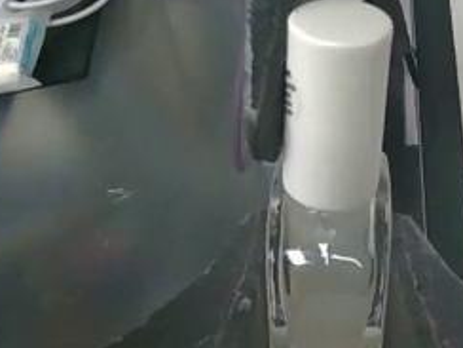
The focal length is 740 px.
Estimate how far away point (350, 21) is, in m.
0.11
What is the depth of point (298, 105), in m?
0.11
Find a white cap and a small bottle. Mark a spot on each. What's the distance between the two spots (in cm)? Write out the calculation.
White cap: at (338, 50), depth ~ 10.3 cm
Small bottle: at (329, 202), depth ~ 11.6 cm
Difference in the image plane ~ 2.2 cm
Depth difference = 11.6 - 10.3 = 1.3 cm
Straight-line distance = sqrt(difference in the image plane**2 + depth difference**2) = sqrt(2.2**2 + 1.3**2) = 2.6 cm
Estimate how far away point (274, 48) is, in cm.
11.2
